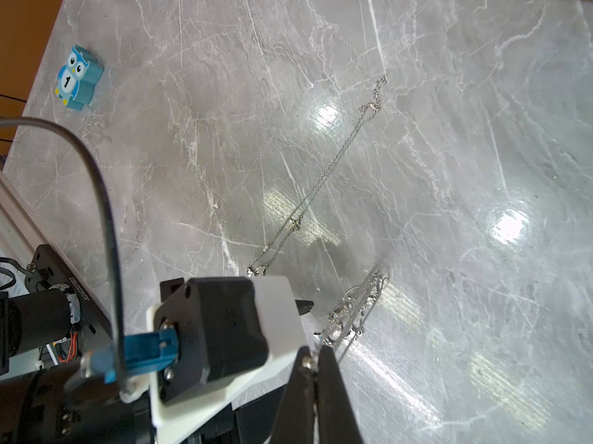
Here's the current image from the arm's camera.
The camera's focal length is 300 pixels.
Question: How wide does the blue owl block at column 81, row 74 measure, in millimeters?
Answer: Approximately 56 millimeters.

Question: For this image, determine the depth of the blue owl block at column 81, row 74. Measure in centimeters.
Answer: Approximately 39 centimeters.

